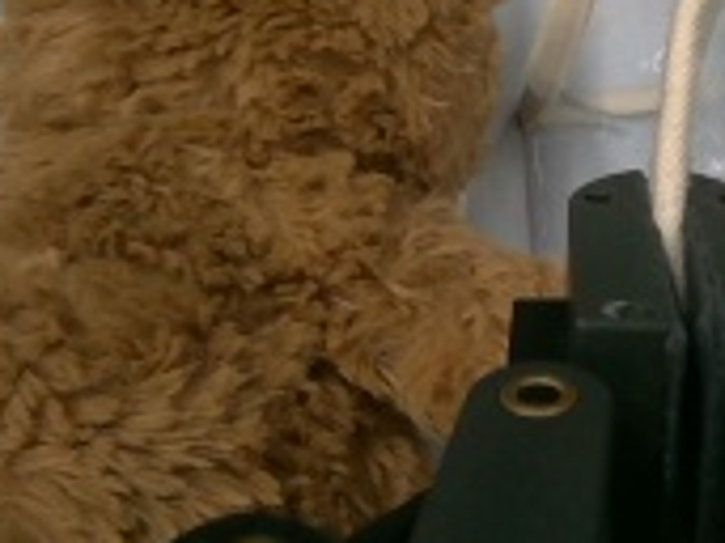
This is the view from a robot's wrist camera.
depth of point x=303, y=473
A) 9 cm
B) 19 cm
Answer: B
Can you tell how far the bear located at x=192, y=260 is from the camera?
A) 19 cm
B) 9 cm
Answer: A
How far from the camera would you say point x=612, y=163 is?
A) 30 cm
B) 46 cm
Answer: A
Depth of point x=6, y=44 from the viewer?
A) 10 cm
B) 5 cm
C) 23 cm
Answer: C
What's the 3D distance point x=451, y=61 to the bear located at x=192, y=260?
A) 1 cm
B) 4 cm
C) 2 cm
D) 8 cm
Answer: D
